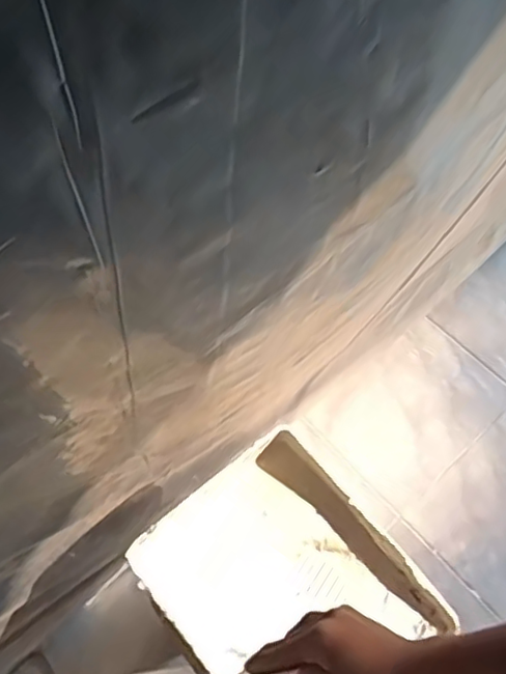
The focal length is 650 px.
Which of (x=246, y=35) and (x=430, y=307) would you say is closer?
(x=246, y=35)

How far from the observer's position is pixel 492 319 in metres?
1.515

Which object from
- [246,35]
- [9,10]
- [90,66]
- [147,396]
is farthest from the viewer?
[147,396]

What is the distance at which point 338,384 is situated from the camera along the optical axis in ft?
4.799

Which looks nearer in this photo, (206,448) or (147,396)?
(147,396)

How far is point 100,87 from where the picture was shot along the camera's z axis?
0.331 m

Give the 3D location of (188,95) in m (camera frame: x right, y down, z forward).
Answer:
(-0.038, -0.141, 0.374)

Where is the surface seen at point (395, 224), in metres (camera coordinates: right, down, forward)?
(0.172, -0.136, 0.765)

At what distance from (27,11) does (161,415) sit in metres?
0.541

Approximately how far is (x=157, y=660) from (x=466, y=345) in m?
0.929

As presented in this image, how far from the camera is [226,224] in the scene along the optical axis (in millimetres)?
511

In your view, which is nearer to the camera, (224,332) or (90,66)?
(90,66)

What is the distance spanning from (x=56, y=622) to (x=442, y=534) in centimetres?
77.9

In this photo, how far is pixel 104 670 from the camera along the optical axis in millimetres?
1292

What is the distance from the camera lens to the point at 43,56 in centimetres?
30.1

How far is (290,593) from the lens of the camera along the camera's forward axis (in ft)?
2.914

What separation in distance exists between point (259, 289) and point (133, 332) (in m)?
0.148

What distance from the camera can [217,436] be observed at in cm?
108.1

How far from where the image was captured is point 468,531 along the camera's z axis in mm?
1311

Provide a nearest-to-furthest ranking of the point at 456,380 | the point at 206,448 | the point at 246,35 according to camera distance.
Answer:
the point at 246,35, the point at 206,448, the point at 456,380

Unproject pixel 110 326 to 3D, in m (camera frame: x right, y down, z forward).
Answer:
(-0.108, -0.009, 0.502)

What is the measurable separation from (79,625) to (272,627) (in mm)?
607

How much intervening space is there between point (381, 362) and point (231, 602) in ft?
2.450
